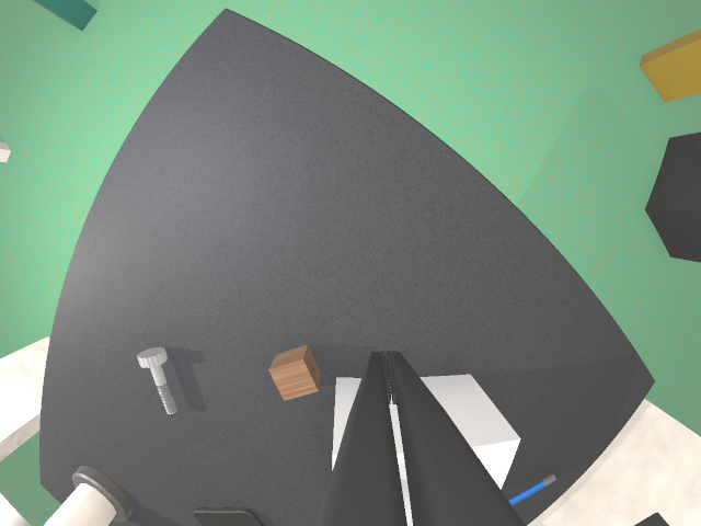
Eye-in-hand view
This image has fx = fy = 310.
the surface at (577, 264) depth value:
34.8 inches
depth reading for the surface at (282, 252):
8.0 inches
the block located at (296, 373) distance to camera:
7.5 inches
the pencil located at (532, 489) vs the surface at (536, 1) closest:
the pencil located at (532, 489)
distance camera to the bolt located at (153, 363):
7.6 inches
camera-to-surface at (553, 343) distance:
8.6 inches
the surface at (98, 31)/the surface at (133, 202) farther from lens:
the surface at (98, 31)
